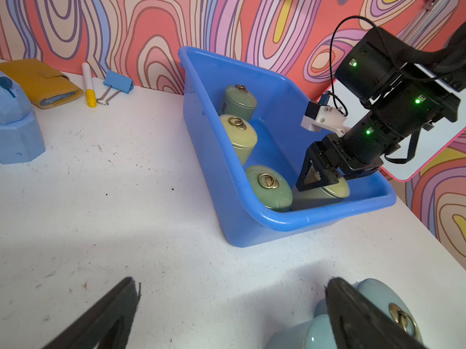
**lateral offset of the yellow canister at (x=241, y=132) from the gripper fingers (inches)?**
0.6 inches to the right.

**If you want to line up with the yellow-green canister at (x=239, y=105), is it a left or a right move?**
Right.

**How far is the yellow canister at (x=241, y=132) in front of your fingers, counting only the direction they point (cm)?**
26.3 centimeters.

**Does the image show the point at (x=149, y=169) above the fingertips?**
Yes.

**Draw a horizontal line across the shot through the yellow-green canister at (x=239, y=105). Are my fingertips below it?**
Yes.

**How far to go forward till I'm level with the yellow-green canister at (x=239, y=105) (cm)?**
37.8 centimeters.

